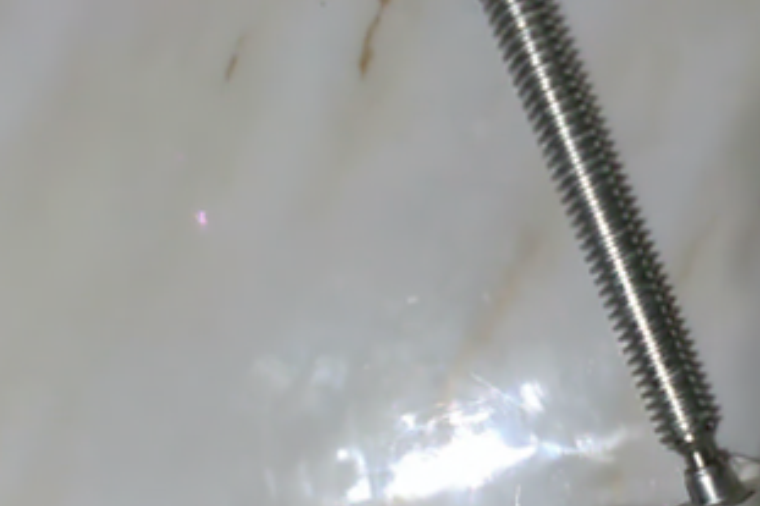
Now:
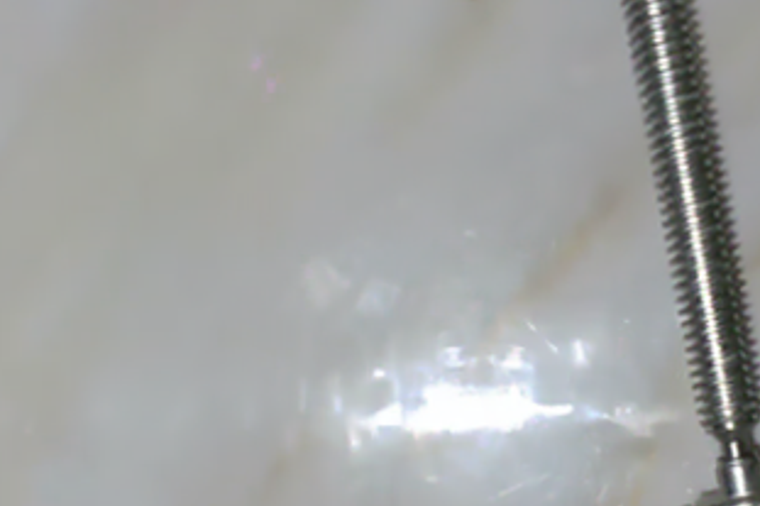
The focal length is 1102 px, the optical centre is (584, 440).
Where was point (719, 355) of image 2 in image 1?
[664, 373]
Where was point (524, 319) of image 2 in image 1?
[471, 371]
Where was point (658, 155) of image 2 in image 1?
[567, 195]
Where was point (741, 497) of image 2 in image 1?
[715, 504]
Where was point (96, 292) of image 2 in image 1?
[52, 432]
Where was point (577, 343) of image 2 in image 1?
[527, 386]
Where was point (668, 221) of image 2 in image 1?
[590, 255]
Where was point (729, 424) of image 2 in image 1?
[688, 436]
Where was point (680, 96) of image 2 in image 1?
[576, 134]
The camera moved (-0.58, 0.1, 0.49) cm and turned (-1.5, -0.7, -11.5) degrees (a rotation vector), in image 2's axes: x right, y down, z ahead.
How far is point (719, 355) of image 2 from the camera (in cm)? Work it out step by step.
Match in image 1: (664, 373)
Lens distortion: small
Without the rotation = (664, 373) rotated by (1.5, 0.7, 11.5) degrees = (692, 363)
Shift in x = 692 − 719 = -27 px
Pixels from centre = 692 − 584 = 108 px
Depth = (focal length × move right − pixels from centre × move ahead) / shift = (1102 × (-0.58) − 108 × 0.49) / (-27) = (-639.16 − 52.92) / (-27) = -692.08 / (-27) = 25.6 cm
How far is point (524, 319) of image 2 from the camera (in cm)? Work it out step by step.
Match in image 1: (471, 371)
Lens distortion: small
Without the rotation = (471, 371) rotated by (1.5, 0.7, 11.5) degrees = (503, 322)
Shift in x = 503 − 524 = -21 px
Pixels from centre = 503 − 584 = -81 px
Depth = (focal length × move right − pixels from centre × move ahead) / shift = (1102 × (-0.58) − (-81) × 0.49) / (-21) = (-639.16 − (-39.69)) / (-21) = -599.47 / (-21) = 28.5 cm
